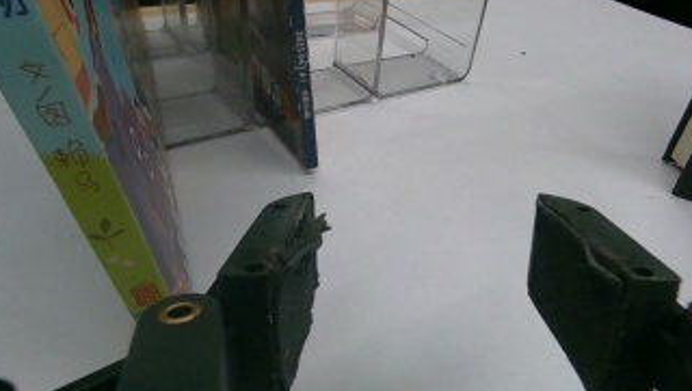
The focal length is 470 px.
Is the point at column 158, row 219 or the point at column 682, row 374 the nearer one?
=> The point at column 682, row 374
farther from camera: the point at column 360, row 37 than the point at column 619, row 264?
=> Yes
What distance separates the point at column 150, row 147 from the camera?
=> About 16.5cm
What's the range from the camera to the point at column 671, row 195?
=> About 23.8cm
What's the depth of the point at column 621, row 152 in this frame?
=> About 26.8cm
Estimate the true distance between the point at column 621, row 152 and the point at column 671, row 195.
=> About 4.1cm
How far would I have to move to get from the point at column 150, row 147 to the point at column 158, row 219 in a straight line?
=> About 5.5cm
